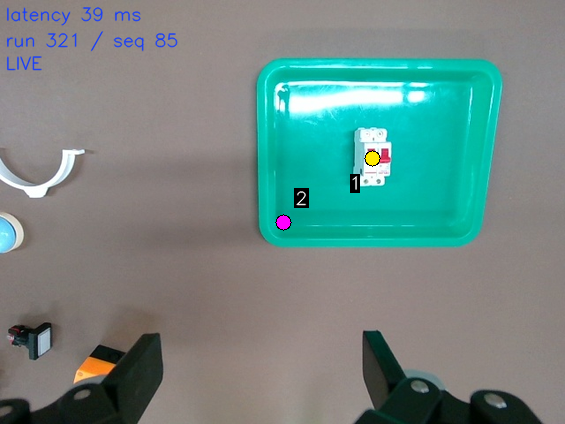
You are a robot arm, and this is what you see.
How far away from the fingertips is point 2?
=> 37.0 centimetres
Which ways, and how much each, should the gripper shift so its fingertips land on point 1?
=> right by 12.7 centimetres, up by 9.8 centimetres and forward by 29.1 centimetres
